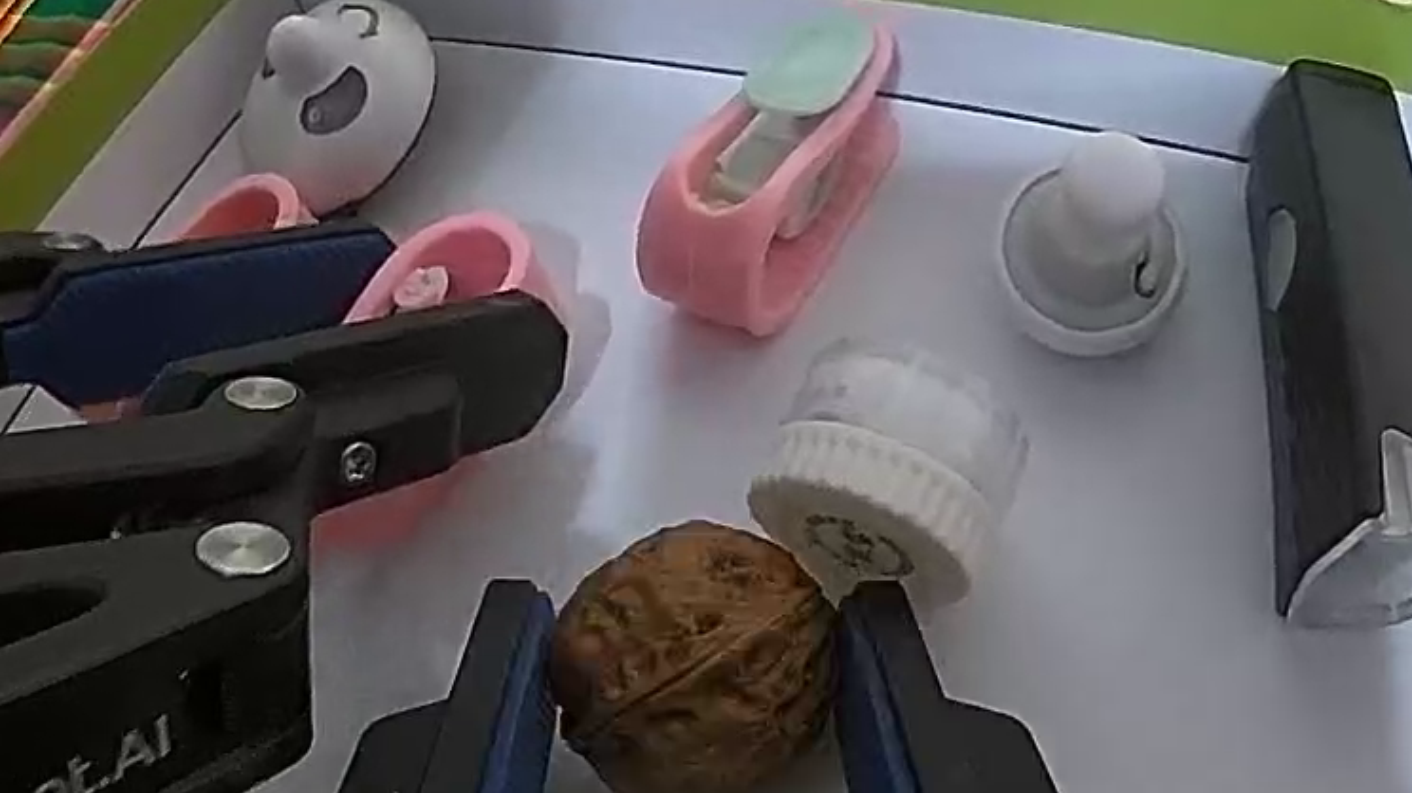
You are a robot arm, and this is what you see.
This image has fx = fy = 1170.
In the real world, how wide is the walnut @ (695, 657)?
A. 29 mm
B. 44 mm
A
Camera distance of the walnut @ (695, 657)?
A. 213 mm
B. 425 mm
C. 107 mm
C
